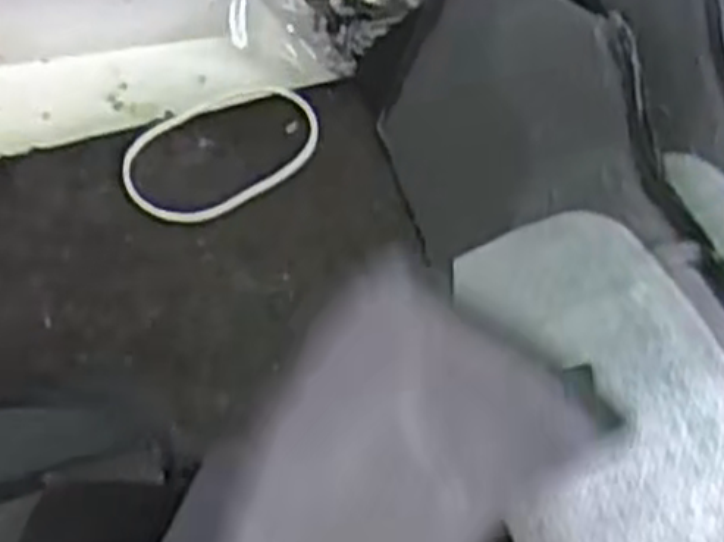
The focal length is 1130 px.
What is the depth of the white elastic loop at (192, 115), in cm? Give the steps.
Edge pixels: (127, 198), (315, 111)
Physical size ≈ 6.6 cm
Size in the image = √((315 - 127)² + (198 - 111)²) = 207 px
Distance from the camera = focal length · physical size / size in the image = 1130 · 6.6 / 207 = 36.0 cm
